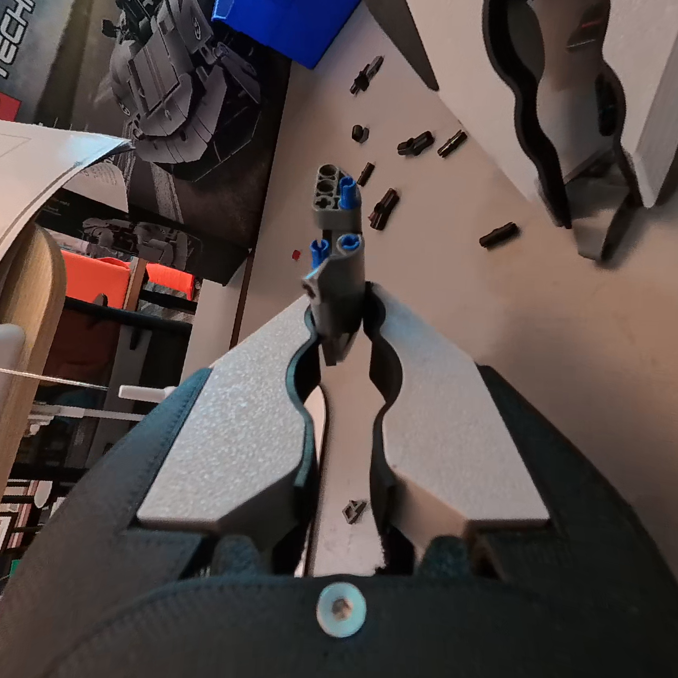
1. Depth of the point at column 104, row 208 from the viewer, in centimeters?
roughly 36.6 cm
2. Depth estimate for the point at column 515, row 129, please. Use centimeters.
roughly 12.6 cm
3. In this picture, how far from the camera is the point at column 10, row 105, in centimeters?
roughly 32.0 cm
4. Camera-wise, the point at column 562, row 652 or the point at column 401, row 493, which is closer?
the point at column 562, row 652
